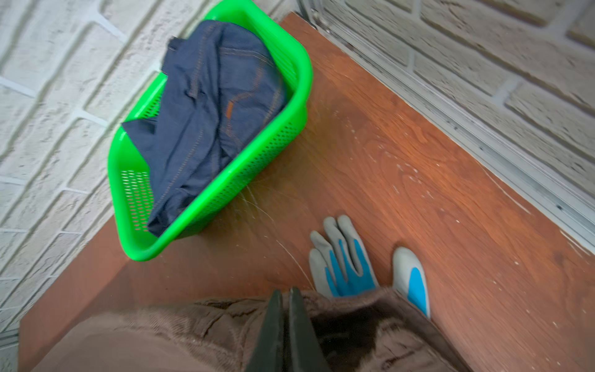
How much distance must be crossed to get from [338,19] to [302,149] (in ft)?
0.863

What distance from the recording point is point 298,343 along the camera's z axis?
0.212ft

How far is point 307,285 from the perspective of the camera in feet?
0.930

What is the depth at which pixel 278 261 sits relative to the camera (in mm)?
310

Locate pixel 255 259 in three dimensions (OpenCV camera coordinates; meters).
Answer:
(-0.054, 0.110, 0.327)

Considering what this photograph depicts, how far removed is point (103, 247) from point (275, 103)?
562 millimetres

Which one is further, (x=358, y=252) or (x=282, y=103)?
(x=282, y=103)

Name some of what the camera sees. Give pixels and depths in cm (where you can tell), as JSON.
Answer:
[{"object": "waistband", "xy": [354, 324]}, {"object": "grey-blue glove", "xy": [344, 258], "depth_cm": 26.2}]

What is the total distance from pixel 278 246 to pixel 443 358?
8.36 inches

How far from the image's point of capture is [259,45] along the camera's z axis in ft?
1.011

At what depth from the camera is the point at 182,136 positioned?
0.368 metres

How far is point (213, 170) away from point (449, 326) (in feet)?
1.213

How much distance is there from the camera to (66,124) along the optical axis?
1.187ft

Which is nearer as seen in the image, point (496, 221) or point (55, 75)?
point (496, 221)

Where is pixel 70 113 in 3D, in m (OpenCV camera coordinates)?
(-0.375, -0.113, 0.355)

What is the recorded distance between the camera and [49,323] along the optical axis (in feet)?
1.858

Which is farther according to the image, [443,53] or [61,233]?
[61,233]

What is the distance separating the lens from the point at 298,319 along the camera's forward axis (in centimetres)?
7.5
